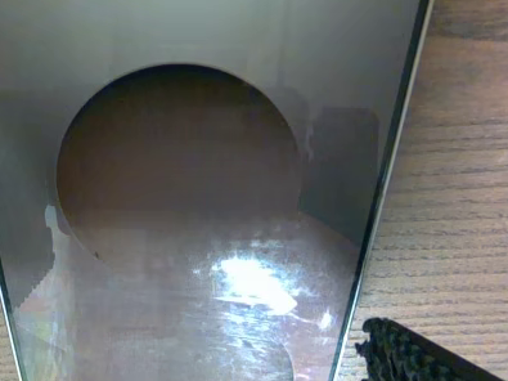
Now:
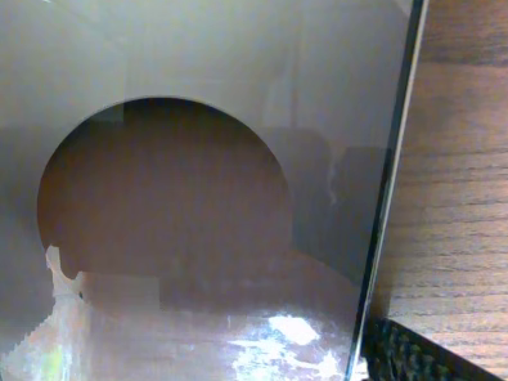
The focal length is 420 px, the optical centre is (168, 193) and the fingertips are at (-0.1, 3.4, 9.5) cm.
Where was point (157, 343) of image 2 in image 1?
[167, 300]
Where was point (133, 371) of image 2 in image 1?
[143, 326]
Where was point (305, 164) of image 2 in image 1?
[315, 131]
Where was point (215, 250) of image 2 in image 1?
[226, 212]
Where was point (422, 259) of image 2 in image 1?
[414, 223]
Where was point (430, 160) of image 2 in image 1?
[428, 130]
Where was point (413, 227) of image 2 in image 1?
[408, 193]
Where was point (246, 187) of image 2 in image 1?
[259, 152]
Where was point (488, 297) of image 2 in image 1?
[472, 260]
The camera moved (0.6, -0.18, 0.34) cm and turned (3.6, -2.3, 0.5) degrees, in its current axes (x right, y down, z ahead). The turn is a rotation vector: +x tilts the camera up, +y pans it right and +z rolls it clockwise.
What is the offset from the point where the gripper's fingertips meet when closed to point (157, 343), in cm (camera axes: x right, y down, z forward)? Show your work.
Match in image 1: (167, 300)
Lens distortion: small
Corrected for the turn = (167, 300) rotated by (-3.6, 2.3, -0.5) degrees = (185, 329)
Shift in x = 185 - 157 = 28 px
Pixels from centre = 185 - 168 = 17 px
Depth = (focal length * move right - pixels from centre * move ahead) / shift = (420 * 0.6 - 17 * 0.34) / 28 = (252 - 5.78) / 28 = 246.22 / 28 = 8.8 cm
Right of the camera = (x - centre x) * depth / focal length = (157 - 168) * 8.8 / 420 = -0.2 cm
Down from the camera = (y - centre y) * depth / focal length = (343 - 193) * 8.8 / 420 = 3.1 cm
Offset = (right, down, depth) - fingertips = (-0.2, 3.1, 8.8) - (-0.1, 3.4, 9.5) = (-0.1, -0.3, -0.7) cm
Between the fingers? yes
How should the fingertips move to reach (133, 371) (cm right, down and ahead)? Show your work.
Match in image 1: (143, 326)
Lens distortion: small
Corrected for the turn = (143, 326) rotated by (-3.6, 2.3, -0.5) degrees = (161, 356)
Shift in x = 161 - 133 = 28 px
Pixels from centre = 161 - 168 = -7 px
Depth = (focal length * move right - pixels from centre * move ahead) / shift = (420 * 0.6 - (-7) * 0.34) / 28 = (252 - (-2.38)) / 28 = 254.38 / 28 = 9.1 cm
Right of the camera = (x - centre x) * depth / focal length = (133 - 168) * 9.1 / 420 = -0.8 cm
Down from the camera = (y - centre y) * depth / focal length = (371 - 193) * 9.1 / 420 = 3.9 cm
Offset = (right, down, depth) - fingertips = (-0.8, 3.9, 9.1) - (-0.1, 3.4, 9.5) = (-0.7, 0.5, -0.4) cm
Between the fingers? yes
